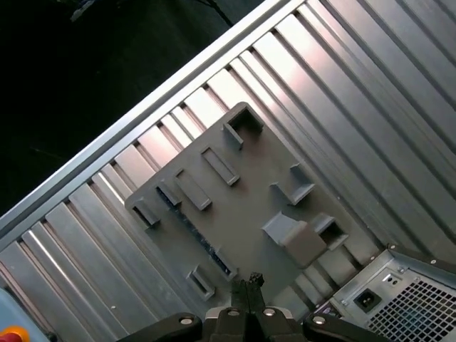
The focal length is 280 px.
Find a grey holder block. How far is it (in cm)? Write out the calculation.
Pixel: (293, 235)
Endpoints: (284, 248), (308, 224)
Size in the image = sqrt((308 - 284)^2 + (248 - 224)^2) = 34 px
Real size ≈ 2.7 cm
Distance from the camera = focal length * real size / size in the image = 280 * 2.7 / 34 = 22.2 cm
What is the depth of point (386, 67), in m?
0.37
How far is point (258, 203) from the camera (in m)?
0.36
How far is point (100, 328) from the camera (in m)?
0.36
